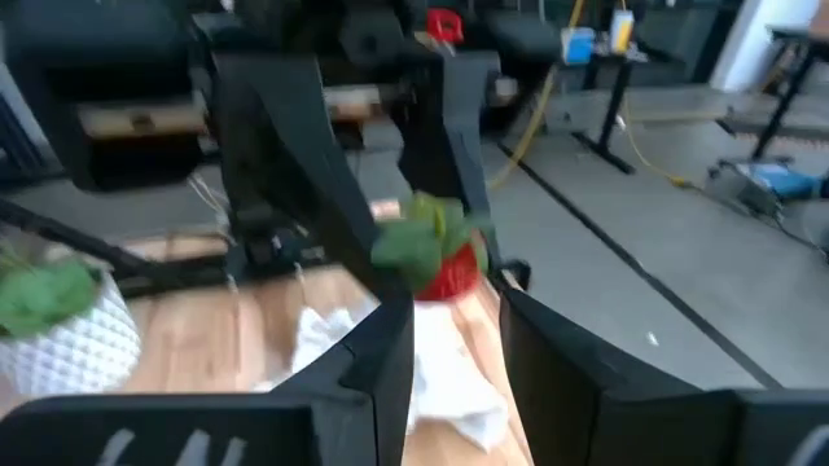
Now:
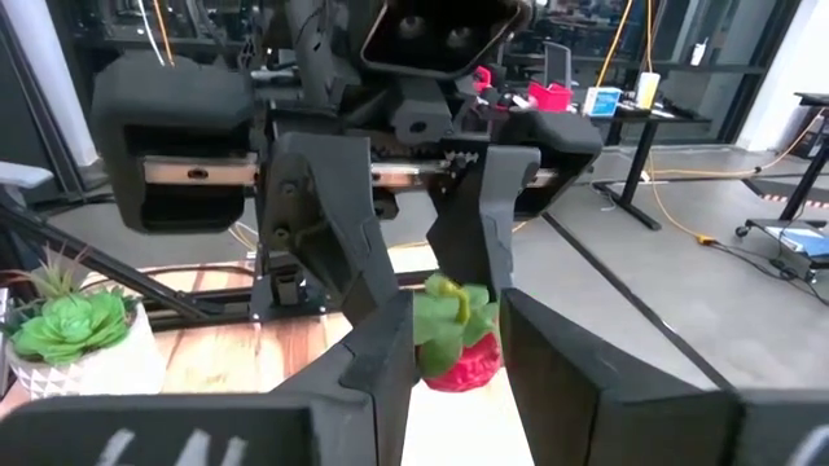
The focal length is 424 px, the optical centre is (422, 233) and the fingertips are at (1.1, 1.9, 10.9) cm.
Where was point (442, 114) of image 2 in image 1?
[391, 26]
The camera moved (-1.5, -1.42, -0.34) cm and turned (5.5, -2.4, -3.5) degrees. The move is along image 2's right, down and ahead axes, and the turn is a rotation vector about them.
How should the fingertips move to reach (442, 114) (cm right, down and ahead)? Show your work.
Match in image 1: (391, 26)
Lens distortion: small
Corrected for the turn = (391, 26) rotated by (-5.5, 2.4, 3.5) degrees = (421, 74)
Parallax in y = 74 − 114 = -40 px
Pixels from centre = 74 − 233 = -159 px
Depth = (focal length × move down − pixels from centre × move ahead) / parallax = (424 × (-1.42) − (-159) × (-0.34)) / (-40) = (-602.08 − 54.06) / (-40) = -656.14 / (-40) = 16.4 cm
Right of the camera = (x − centre x) × depth / focal length = (442 − 422) × 16.4 / 424 = 0.8 cm
Down from the camera = (y − centre y) × depth / focal length = (114 − 233) × 16.4 / 424 = -4.6 cm
From the fingertips = (right, down, depth) − fingertips = (0.8, -4.6, 16.4) − (1.1, 1.9, 10.9) = (-0.3, -6.5, 5.5) cm
Between the fingers? no
